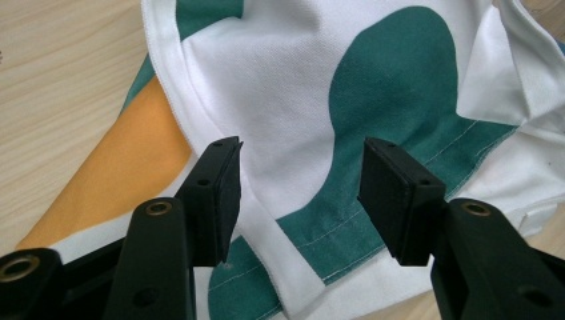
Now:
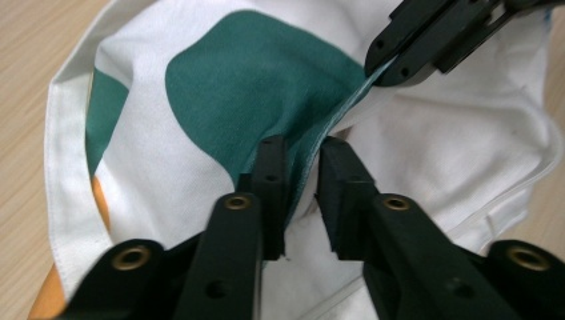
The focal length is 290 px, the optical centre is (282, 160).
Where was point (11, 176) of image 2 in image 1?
[61, 30]
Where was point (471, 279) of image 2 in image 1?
on the gripper
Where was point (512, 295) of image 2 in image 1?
on the gripper
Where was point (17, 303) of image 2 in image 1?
[40, 156]
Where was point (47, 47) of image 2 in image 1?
out of view
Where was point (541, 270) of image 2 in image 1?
on the gripper
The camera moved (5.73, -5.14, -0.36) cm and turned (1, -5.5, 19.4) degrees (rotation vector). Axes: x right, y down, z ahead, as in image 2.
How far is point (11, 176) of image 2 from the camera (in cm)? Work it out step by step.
Match in image 1: (61, 30)
Lens distortion: small
Without the rotation = (61, 30) rotated by (-1, 5.5, -19.4) degrees = (76, 115)
Parallax in x = 76 - 11 = 65 px
Pixels from centre = 76 - 282 = -206 px
Depth = (focal length · move right - pixels from centre · move ahead) / parallax = (290 · 5.73 - (-206) · (-0.36)) / 65 = (1661.7 - 74.16) / 65 = 1587.54 / 65 = 24.4 cm
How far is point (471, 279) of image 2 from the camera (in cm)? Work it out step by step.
Match in image 1: it moves with the camera, so can't triangulate
Depth by eye ≈ 5.1 cm
